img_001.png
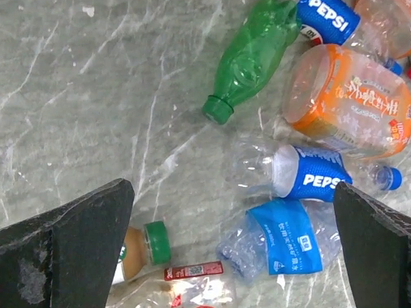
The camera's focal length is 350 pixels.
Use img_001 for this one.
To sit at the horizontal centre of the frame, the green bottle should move left.
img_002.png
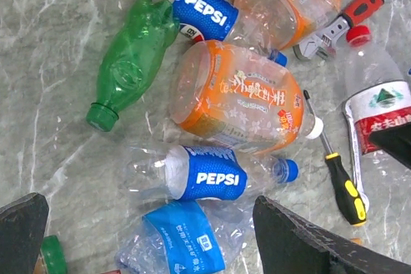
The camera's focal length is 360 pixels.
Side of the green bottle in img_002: left.
